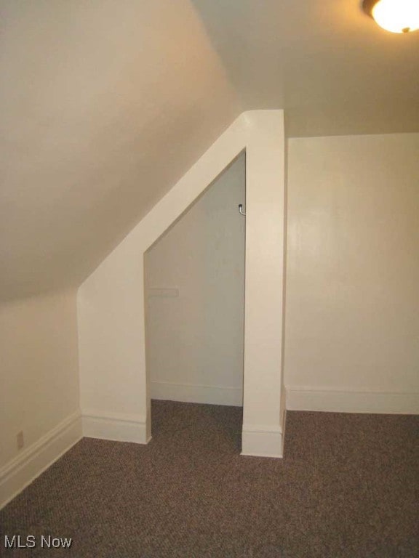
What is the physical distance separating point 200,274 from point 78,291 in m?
1.07

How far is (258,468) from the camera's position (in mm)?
2330

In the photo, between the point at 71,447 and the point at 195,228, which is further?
the point at 195,228

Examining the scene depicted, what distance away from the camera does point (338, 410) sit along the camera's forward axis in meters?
3.15

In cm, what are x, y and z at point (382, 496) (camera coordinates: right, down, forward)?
(96, 121, 205)

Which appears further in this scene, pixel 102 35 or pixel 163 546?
pixel 163 546

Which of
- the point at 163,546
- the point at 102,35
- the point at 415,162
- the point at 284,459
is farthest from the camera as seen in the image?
the point at 415,162

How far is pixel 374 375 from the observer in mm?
3133

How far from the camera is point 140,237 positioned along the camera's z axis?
2551 mm

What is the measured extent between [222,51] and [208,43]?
0.37ft

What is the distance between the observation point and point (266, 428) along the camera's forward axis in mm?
2459

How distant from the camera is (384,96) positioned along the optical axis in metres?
2.21

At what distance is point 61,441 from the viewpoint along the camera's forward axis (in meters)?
2.47

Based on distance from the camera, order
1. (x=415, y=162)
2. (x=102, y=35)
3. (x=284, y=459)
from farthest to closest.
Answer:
(x=415, y=162)
(x=284, y=459)
(x=102, y=35)

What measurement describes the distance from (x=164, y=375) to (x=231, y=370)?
0.64 m

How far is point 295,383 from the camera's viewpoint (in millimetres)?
3207

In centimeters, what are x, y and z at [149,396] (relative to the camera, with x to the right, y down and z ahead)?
(-43, 85, 267)

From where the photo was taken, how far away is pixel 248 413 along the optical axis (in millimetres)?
2477

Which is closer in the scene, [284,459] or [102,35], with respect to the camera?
[102,35]

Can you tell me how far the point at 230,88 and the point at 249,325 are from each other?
1418 millimetres

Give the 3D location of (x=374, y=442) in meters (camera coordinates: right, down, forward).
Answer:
(1.17, 1.16, 2.62)

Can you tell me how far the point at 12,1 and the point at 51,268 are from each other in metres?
1.41

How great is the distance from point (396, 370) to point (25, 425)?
2.82m
